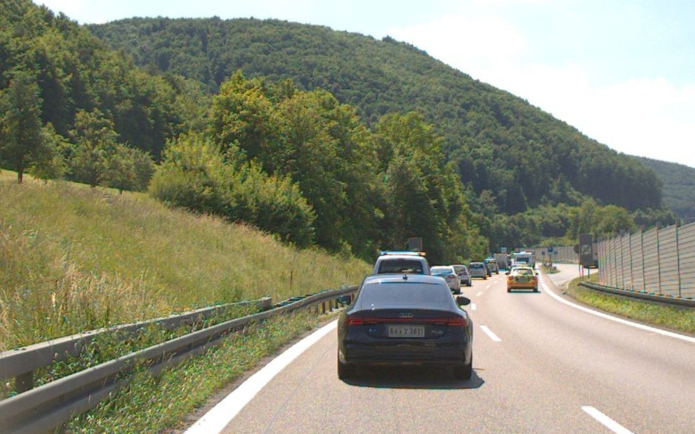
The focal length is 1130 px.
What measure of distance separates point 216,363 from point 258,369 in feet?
10.1

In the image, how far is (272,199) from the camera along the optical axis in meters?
78.9

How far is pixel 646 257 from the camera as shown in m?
47.8

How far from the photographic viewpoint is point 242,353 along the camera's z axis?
16.5 metres

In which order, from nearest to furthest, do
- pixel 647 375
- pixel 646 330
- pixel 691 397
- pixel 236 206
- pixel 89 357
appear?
pixel 89 357 < pixel 691 397 < pixel 647 375 < pixel 646 330 < pixel 236 206

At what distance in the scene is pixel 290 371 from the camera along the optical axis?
1660cm

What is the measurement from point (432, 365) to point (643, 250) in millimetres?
35430

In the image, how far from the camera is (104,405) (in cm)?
956

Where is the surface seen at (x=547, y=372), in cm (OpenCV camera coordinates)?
(296, 220, 1667)

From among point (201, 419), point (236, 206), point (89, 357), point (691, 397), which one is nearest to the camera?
point (89, 357)

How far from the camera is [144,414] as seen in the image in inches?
375

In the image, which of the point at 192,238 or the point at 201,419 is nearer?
the point at 201,419

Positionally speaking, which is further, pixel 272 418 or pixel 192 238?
pixel 192 238

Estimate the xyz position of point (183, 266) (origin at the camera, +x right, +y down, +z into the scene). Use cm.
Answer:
(-548, 159, 3811)

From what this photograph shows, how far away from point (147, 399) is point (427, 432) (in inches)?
102

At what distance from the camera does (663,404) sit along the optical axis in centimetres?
1287

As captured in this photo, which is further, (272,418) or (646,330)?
(646,330)

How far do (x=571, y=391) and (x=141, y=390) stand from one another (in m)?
6.49

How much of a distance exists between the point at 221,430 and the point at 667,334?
17586 mm

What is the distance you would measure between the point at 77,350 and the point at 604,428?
4.99 m

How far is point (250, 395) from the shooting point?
13.5 m

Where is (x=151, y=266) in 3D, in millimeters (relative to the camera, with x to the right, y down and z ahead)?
(-6046, 1446, 35147)

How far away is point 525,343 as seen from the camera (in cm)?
2318
